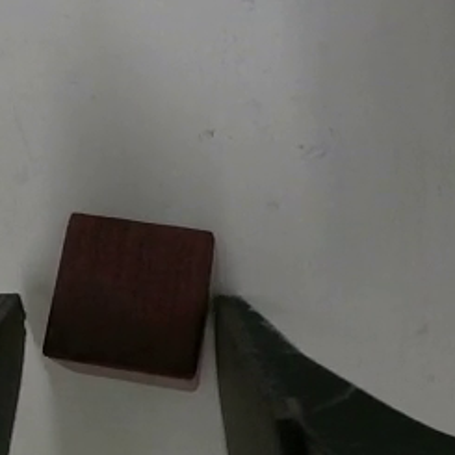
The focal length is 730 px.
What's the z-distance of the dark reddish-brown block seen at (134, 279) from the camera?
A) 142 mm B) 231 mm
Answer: A
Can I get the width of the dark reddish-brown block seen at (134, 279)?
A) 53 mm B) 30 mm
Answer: B
